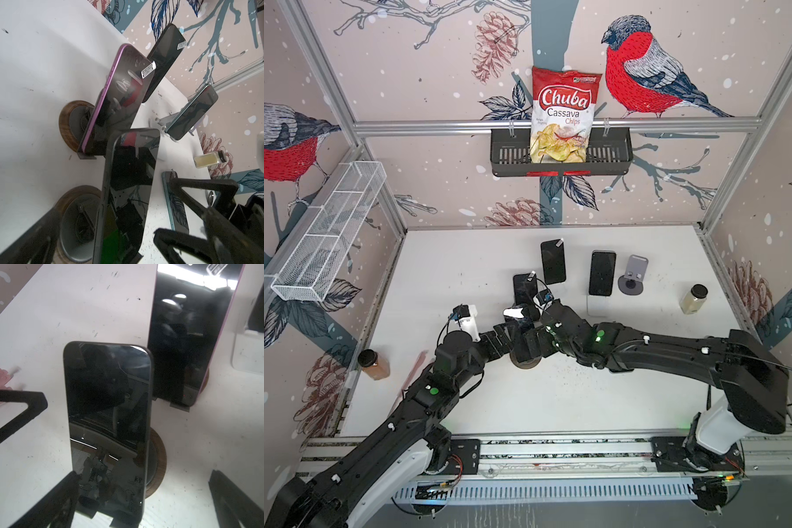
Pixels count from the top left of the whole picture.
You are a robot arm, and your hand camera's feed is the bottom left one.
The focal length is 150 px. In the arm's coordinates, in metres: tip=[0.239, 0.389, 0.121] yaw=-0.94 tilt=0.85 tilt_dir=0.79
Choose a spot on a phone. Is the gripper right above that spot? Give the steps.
Phone: at (109, 412)
Where the gripper would land: (160, 468)
Offset right in the picture: about -0.029 m
Offset up in the picture: about 0.041 m
Picture right, in the arm's axes = (cos(yaw), sin(yaw)) = (cos(-0.94), sin(-0.94)) = (0.590, -0.808)
Picture up, in the arm's axes = (-sin(yaw), cos(yaw)) = (0.808, 0.590)
Move = offset right * picture right + offset up * picture up = -0.029 * (0.590, -0.808) + 0.041 * (0.808, 0.590) = (0.016, 0.048) m
Goal = tip + move = (0.239, 0.389) + (0.016, 0.048) = (0.255, 0.437) m
Length of the move = sqrt(0.016^2 + 0.048^2) = 0.051 m
Lined up (within 0.02 m)? 0.051 >= 0.02, so no
